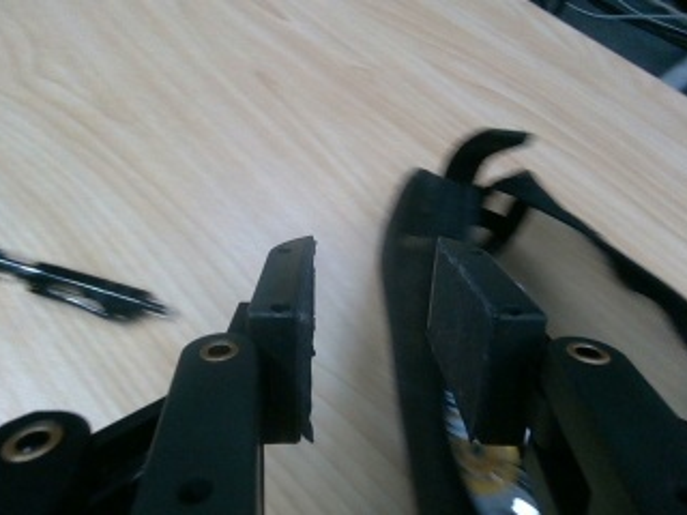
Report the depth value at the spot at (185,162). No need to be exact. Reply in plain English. Roughly 24 cm.
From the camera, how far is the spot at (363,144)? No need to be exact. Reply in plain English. The spot at (363,144) sits about 27 cm away.
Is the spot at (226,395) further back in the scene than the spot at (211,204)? No
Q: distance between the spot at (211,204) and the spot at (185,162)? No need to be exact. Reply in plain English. roughly 3 cm
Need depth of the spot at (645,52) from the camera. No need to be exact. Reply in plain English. About 156 cm from the camera.
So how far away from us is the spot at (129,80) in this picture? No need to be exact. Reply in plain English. About 27 cm from the camera.
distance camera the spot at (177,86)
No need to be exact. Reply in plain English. Roughly 27 cm from the viewpoint.
